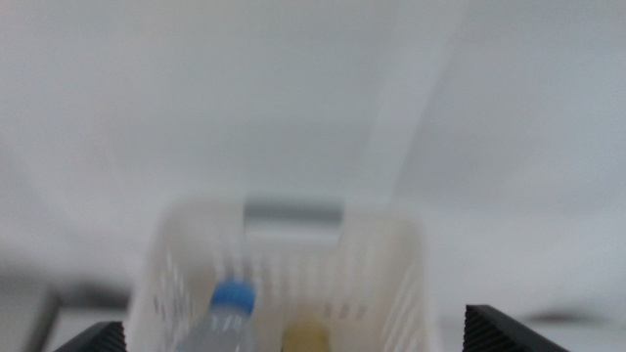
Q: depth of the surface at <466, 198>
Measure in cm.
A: 29.0 cm.
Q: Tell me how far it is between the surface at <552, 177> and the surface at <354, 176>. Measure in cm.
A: 12.0 cm.
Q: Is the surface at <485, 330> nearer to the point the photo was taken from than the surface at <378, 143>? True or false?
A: True.
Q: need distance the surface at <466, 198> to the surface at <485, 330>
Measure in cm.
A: 19.9 cm.
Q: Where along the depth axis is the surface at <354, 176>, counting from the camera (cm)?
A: 28.0 cm.
